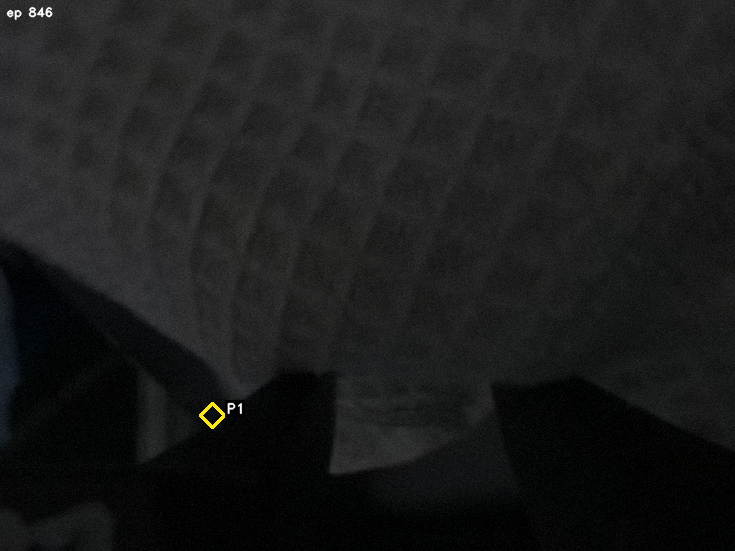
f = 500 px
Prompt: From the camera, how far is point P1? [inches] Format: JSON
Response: {"estimate_in": 8.5}

